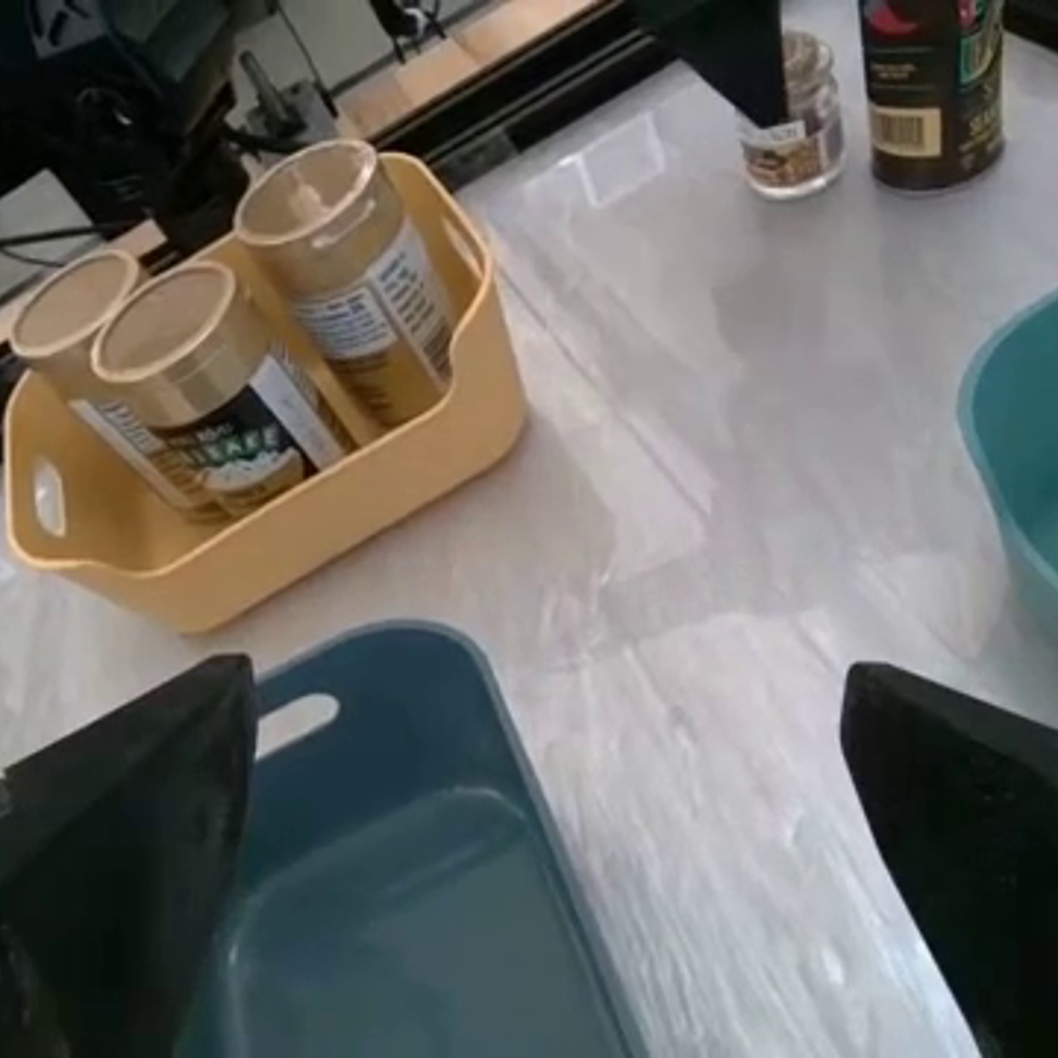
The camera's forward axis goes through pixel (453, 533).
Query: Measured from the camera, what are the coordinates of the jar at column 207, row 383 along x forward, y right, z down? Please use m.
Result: (0.325, -0.088, -0.052)
